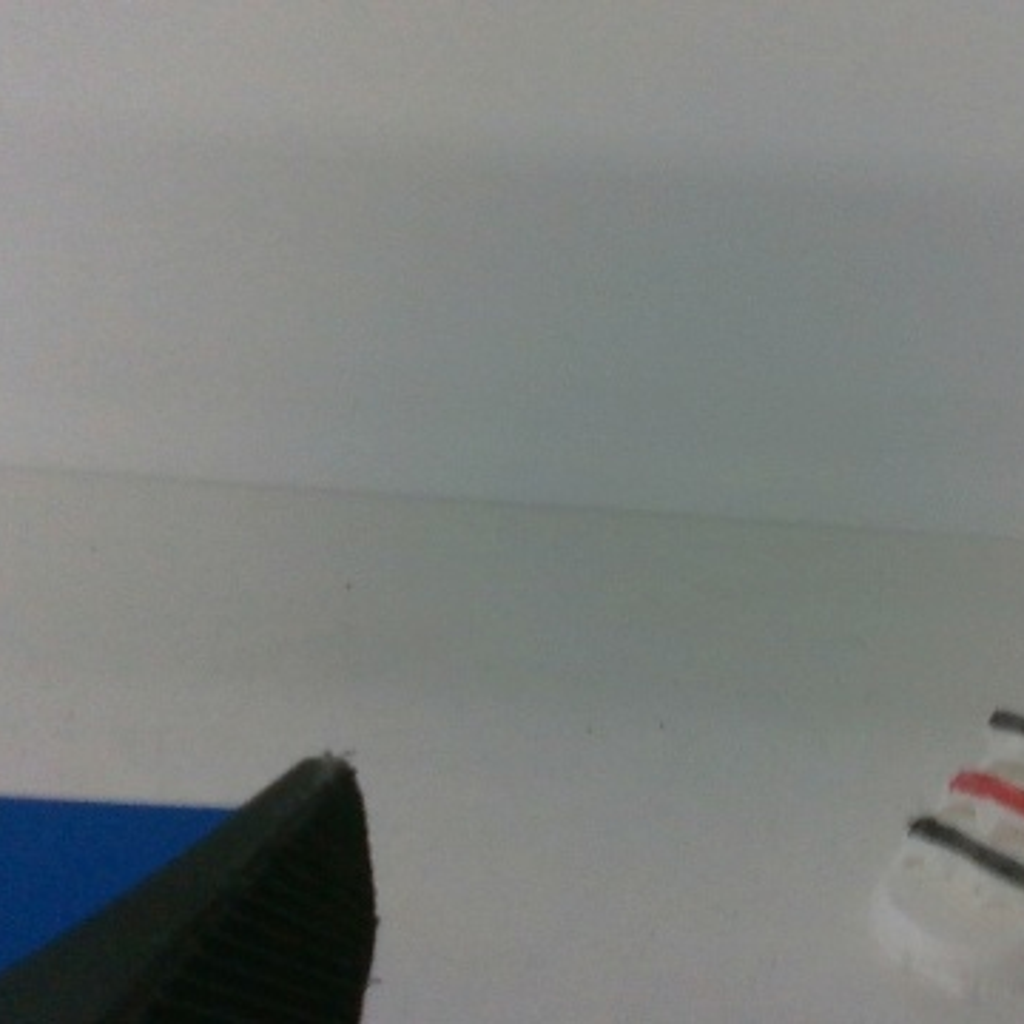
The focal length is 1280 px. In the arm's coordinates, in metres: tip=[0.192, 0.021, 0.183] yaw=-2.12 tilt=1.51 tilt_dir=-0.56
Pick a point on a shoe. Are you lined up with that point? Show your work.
Shoe: at (1011, 837)
Spot straight below the gripper: below the image
Gap right in the image ≈ 0.101 m
Gap up in the image ≈ 0.219 m
Image right, in the arm's axes = (cos(yaw), sin(yaw)) = (cos(-2.12), sin(-2.12)) = (-0.522, -0.853)
Image up, in the arm's axes = (-sin(yaw), cos(yaw)) = (0.853, -0.522)
Move = gap right × image right + gap up × image up = 0.101 × (-0.522, -0.853) + 0.219 × (0.853, -0.522) = (0.134, -0.200) m
Target = tip + move = (0.192, 0.021) + (0.134, -0.200) = (0.326, -0.179) m
Length of the move = √(0.134² + (-0.200)²) = 0.241 m
Lined up (within 0.02 m)? 0.241 ≥ 0.02, so no
